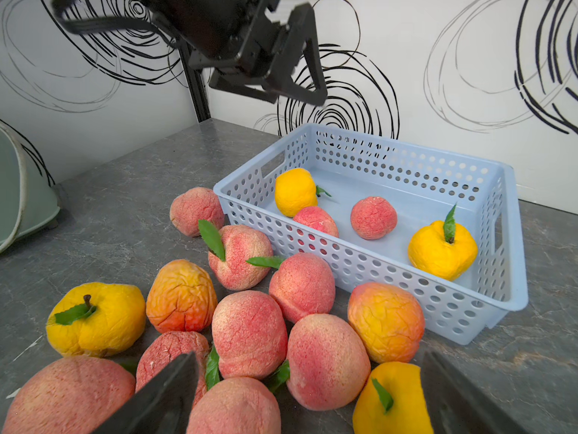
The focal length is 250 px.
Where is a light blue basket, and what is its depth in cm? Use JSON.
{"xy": [358, 165], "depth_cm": 47.1}
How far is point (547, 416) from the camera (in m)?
0.214
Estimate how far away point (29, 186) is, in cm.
34.2
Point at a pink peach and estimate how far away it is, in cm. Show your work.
Location: (328, 358)
Endpoints: (288, 361), (369, 363)
Size in pixels = sqrt((369 - 288)^2 + (363 - 361)^2) = 81 px
True size ≈ 6.5 cm
Distance = focal length * true size / size in pixels = 250 * 6.5 / 81 = 20.1 cm
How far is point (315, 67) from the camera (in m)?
0.234
